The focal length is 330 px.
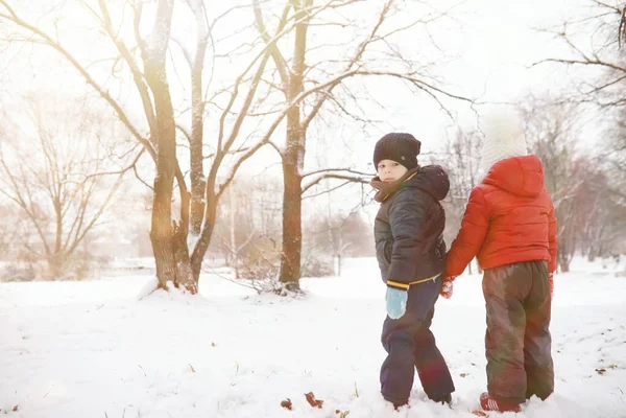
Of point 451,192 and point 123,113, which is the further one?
point 451,192

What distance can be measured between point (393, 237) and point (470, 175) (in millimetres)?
20570

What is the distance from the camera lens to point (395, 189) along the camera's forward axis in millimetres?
2242

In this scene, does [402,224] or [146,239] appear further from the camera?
[146,239]

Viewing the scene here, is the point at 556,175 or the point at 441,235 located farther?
the point at 556,175

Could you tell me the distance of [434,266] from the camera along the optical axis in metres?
2.21

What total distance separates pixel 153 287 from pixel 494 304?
528 cm

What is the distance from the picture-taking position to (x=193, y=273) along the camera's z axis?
21.0 feet

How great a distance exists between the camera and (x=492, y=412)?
2.09 m

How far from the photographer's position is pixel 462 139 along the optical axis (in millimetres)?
21922

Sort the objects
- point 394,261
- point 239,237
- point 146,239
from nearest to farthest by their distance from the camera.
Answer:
point 394,261
point 239,237
point 146,239

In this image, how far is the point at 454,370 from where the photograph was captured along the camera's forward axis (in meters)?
3.20

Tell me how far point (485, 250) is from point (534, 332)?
0.61 metres

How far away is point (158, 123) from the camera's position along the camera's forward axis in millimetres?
5738

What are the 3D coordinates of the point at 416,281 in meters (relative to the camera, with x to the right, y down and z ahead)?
(0.67, 0.47, 2.14)

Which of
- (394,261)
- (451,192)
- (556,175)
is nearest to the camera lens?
(394,261)

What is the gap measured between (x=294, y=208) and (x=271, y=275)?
5.63 feet

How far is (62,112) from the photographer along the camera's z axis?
56.4 ft

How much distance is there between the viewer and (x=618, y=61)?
923cm

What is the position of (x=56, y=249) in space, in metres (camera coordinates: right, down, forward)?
(-13.71, 2.15, 17.69)

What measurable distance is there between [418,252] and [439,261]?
12.3 inches

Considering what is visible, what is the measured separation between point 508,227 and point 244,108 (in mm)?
5247

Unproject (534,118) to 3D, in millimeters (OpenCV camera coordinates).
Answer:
(12780, -5202, 19047)
